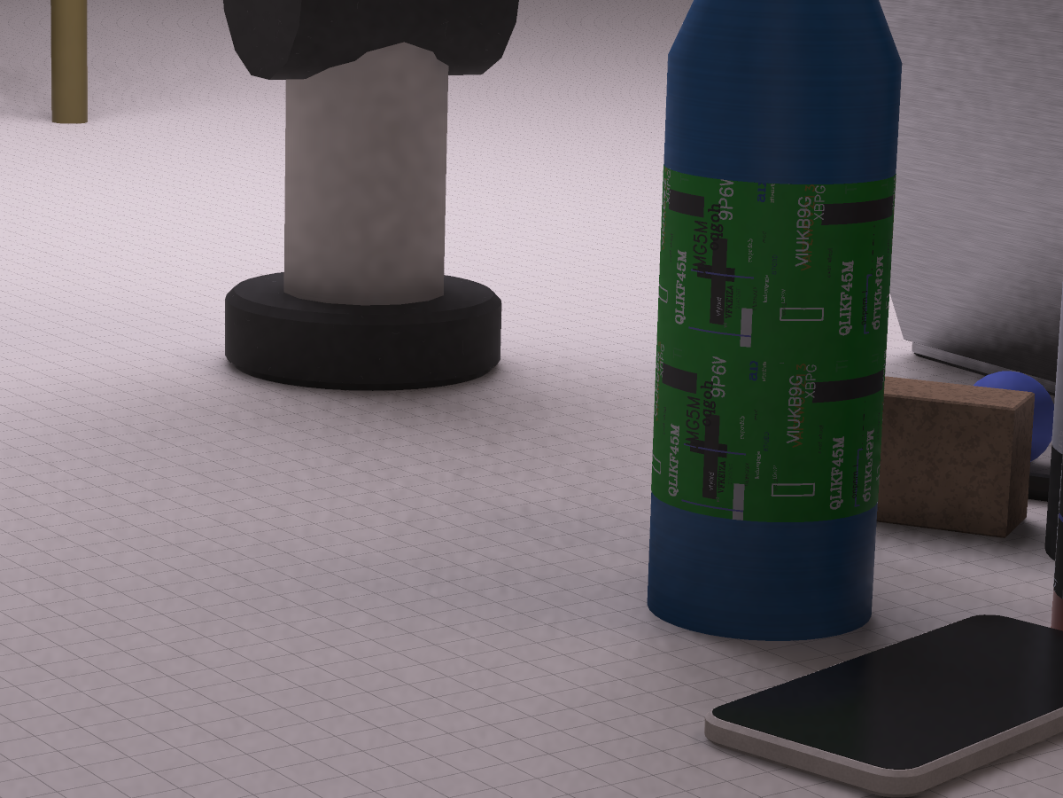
Q1. Work out which of the phone at (908, 708) and the spot at (1051, 287) is closer to the camera.
[A] the spot at (1051, 287) [B] the phone at (908, 708)
A1. [B]

Q2. I want to know how far the spot at (848, 86) is from the camera.
[A] 152.0 centimetres [B] 88.9 centimetres
A2. [B]

Q3. Give me the depth of the spot at (145, 654).
[A] 57.4 centimetres [B] 37.1 centimetres [C] 89.1 centimetres
A3. [C]

Q4. depth of the box at (955, 457)
[A] 150.4 centimetres [B] 52.6 centimetres [C] 106.0 centimetres [D] 74.7 centimetres
A4. [C]

Q5. Which one is closer to the lens, the spot at (748, 708) or the spot at (919, 565), in this image?
[A] the spot at (748, 708) [B] the spot at (919, 565)
A5. [A]

Q6. The spot at (1019, 738) is how far from the camera?
[A] 372.1 centimetres [B] 81.9 centimetres [C] 174.6 centimetres
A6. [B]

Q7. How far away does the spot at (932, 753) sit from the point where this was shot?
[A] 79.5 centimetres [B] 144.1 centimetres
A7. [A]

